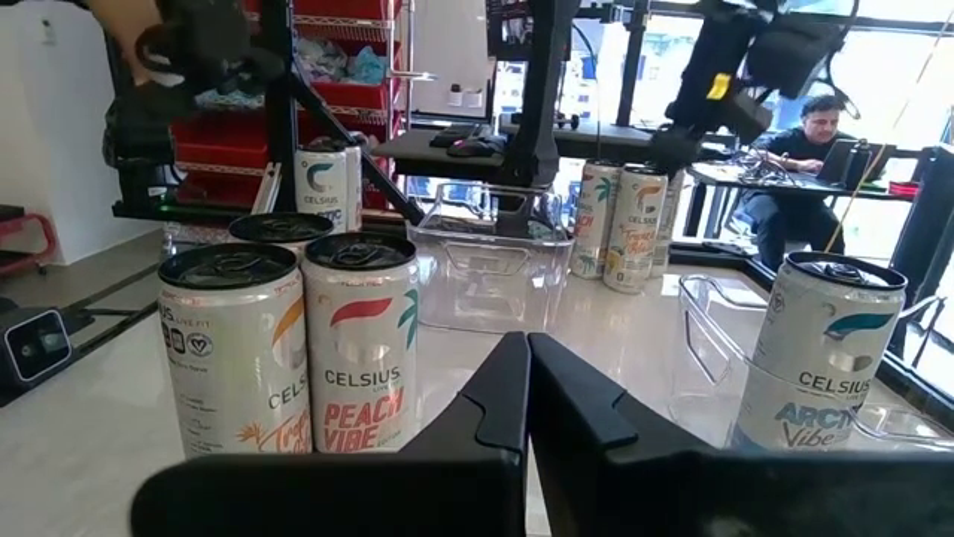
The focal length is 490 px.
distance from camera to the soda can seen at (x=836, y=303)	9.5 in.
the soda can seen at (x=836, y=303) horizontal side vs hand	Right.
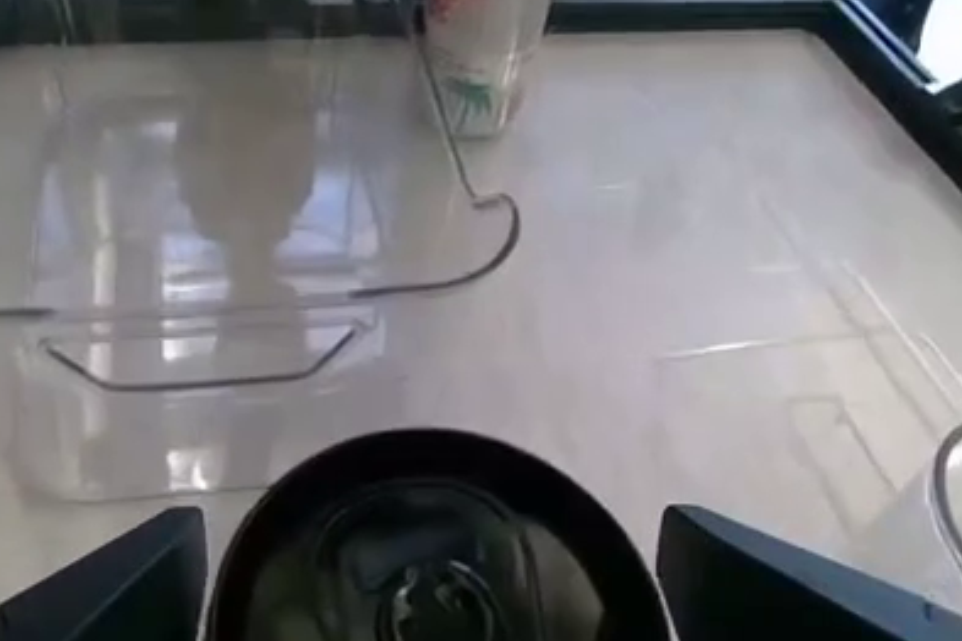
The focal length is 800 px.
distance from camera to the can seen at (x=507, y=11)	13.7 in.
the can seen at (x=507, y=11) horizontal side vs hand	Right.
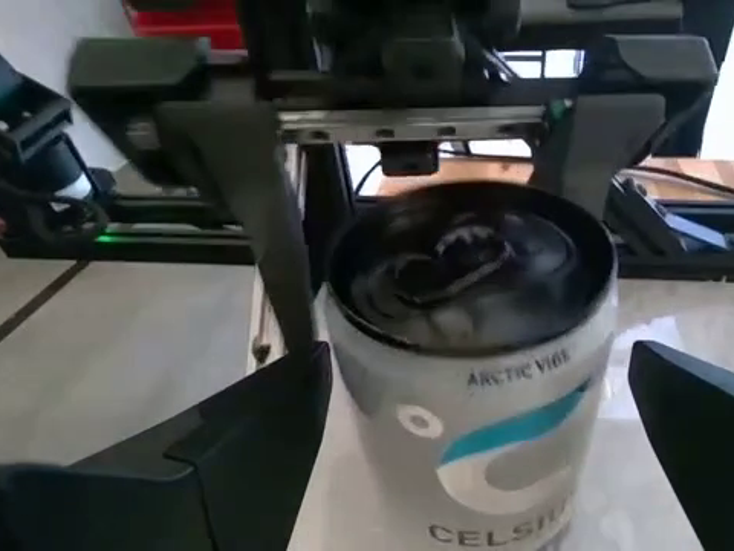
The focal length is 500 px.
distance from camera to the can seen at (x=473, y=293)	4.1 in.
